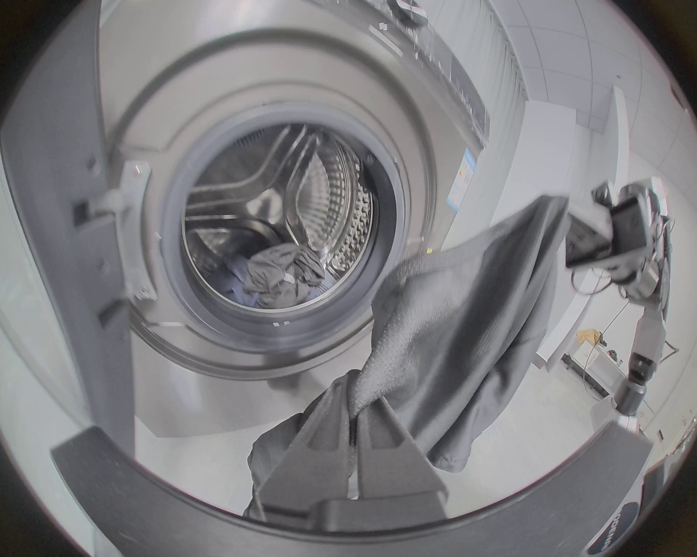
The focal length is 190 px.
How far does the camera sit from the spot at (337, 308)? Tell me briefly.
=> Approximately 34.4 centimetres.
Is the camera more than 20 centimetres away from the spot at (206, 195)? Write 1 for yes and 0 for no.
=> 1
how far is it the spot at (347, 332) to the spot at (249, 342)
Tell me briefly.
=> Approximately 17.7 centimetres.
